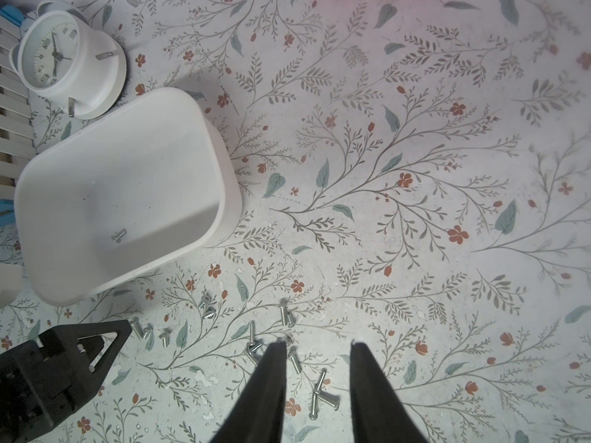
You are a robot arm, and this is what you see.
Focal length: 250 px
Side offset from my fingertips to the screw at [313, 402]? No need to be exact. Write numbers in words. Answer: left four millimetres
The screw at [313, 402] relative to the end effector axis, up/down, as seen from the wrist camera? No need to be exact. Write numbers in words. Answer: down two hundred one millimetres
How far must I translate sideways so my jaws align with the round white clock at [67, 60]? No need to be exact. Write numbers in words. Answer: left three hundred twelve millimetres
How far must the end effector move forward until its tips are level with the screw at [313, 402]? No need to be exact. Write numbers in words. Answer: ninety-five millimetres
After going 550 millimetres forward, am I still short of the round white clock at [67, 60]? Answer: no
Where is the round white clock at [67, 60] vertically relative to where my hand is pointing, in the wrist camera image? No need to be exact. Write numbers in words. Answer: up one hundred twelve millimetres
